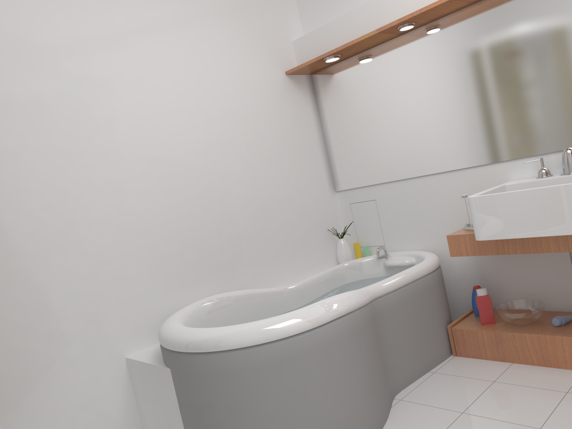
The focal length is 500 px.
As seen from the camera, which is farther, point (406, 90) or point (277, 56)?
point (277, 56)

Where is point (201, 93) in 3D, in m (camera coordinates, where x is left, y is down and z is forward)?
(0.51, -0.73, 2.99)

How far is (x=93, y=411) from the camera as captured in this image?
7.81 ft

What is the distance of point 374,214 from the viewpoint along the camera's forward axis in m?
3.51

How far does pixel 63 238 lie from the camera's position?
2.37 meters

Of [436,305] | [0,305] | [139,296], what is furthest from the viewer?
[436,305]

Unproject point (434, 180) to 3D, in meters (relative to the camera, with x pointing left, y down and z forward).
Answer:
(-0.94, -0.22, 3.13)

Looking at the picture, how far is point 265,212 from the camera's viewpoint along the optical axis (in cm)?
324

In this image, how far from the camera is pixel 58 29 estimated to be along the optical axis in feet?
8.05

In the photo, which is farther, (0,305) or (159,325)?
(159,325)

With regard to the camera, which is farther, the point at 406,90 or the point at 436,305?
the point at 406,90

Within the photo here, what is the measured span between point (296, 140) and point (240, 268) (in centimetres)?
103

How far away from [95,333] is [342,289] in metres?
1.51

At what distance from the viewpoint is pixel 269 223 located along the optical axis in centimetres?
325

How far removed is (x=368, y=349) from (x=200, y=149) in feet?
4.95

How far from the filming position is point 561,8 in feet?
8.01

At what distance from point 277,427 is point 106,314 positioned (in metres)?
1.06

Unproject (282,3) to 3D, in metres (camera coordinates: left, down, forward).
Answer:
(0.03, -1.51, 3.54)

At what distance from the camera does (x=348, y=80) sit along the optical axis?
135 inches

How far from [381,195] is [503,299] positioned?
102 centimetres

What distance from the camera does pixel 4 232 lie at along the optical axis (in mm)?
2201

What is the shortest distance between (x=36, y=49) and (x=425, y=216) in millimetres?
2408

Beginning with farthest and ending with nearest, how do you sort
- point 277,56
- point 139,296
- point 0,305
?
point 277,56, point 139,296, point 0,305
